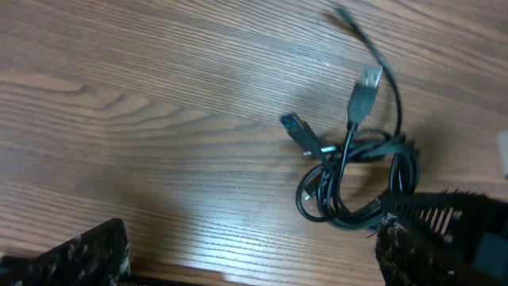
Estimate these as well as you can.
up or down, tool frame, gripper line to the small plug at 342,14, how far
Measure in cm. Answer: up by 8
Please tell me the depth of the coil at 358,183 as seen from the camera. Measure in cm. Leave out the unit. Answer: 30
How far does the camera sit from the silvery flat plug at 367,83 in cm? Leave out the unit. Answer: 28
fingertips to the small plug at 342,14, forward component along the tool axis only in cm? Leave out the unit. Answer: 23
Left/right offset of the silvery flat plug at 367,83 with respect to the end effector in cm? Answer: right by 12
